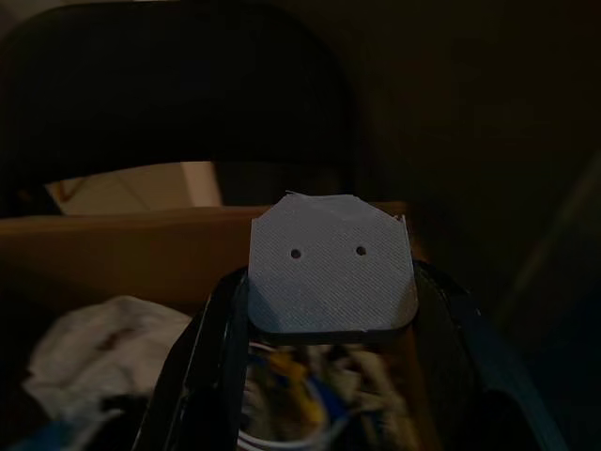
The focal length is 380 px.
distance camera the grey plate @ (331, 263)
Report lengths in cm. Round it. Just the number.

11

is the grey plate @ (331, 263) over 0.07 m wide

No.

